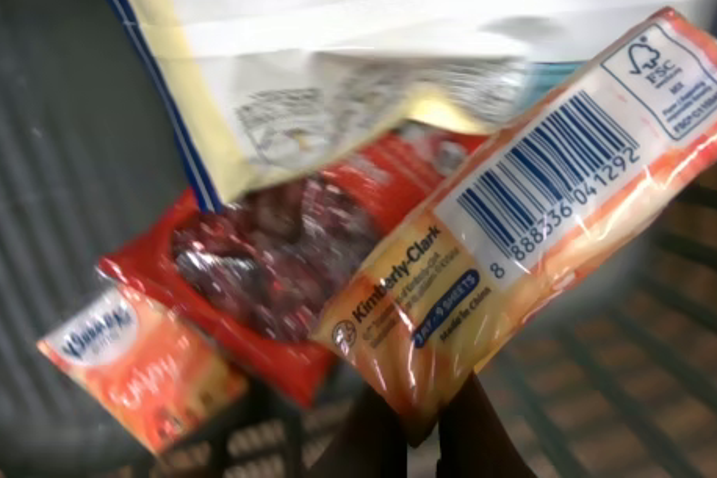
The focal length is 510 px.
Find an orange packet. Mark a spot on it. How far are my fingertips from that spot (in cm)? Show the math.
Where the fingertips would meet: at (419, 377), depth ~ 9.5 cm
Orange packet: at (133, 354), depth ~ 21.7 cm
Ahead = object depth - fingertip depth = 21.7 - 9.5 = 12.2 cm
Right of the fingertips ~ -12.4 cm
Down from the fingertips ~ 3.4 cm
Total distance = sqrt(ahead**2 + right**2 + down**2) = sqrt(12.2**2 + (-12.4)**2 + 3.4**2) = 17.7 cm
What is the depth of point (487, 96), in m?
0.18
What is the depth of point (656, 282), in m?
0.27
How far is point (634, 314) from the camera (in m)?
0.27
